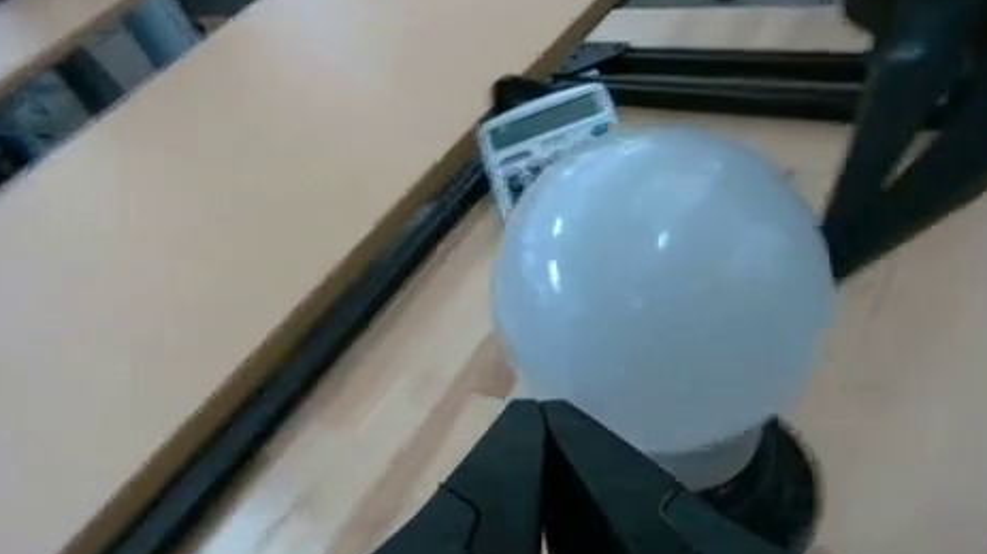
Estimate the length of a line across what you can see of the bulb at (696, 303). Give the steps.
True span ≈ 6.2 cm
Edges: (521, 201), (810, 370)
Span in the image = √((810 - 521)² + (370 - 201)²) = 335 px
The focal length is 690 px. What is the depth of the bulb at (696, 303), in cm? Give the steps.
Distance = focal length · true span / span in the image = 690 · 6.2 / 335 = 12.8 cm
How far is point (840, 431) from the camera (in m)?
0.384
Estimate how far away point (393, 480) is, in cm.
45.9
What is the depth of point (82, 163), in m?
1.033
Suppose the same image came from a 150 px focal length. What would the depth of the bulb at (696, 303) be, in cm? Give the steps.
Distance = focal length · true span / span in the image = 150 · 6.2 / 335 = 2.8 cm
